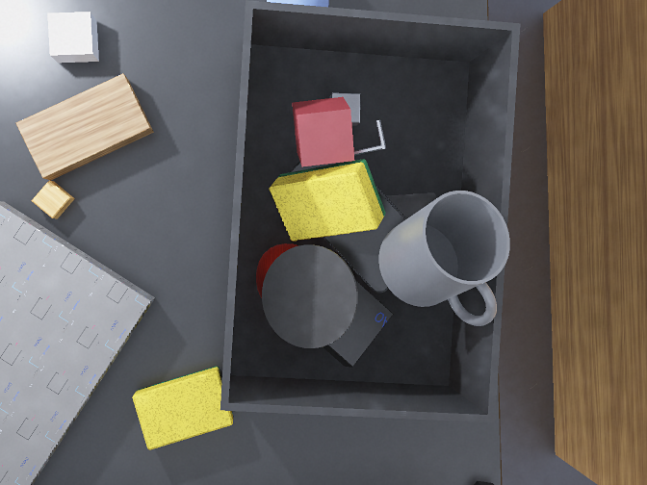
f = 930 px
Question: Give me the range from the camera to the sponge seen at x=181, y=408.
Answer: 99.5 centimetres

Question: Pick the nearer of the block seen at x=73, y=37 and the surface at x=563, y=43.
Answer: the block seen at x=73, y=37

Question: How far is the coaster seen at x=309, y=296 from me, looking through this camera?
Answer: 92.9 centimetres

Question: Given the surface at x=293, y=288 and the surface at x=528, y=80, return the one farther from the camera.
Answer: the surface at x=528, y=80

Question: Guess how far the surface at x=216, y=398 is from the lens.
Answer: 99.8 centimetres

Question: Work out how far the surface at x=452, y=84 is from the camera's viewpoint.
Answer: 105.0 centimetres

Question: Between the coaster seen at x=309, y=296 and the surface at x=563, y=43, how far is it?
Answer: 109.3 centimetres

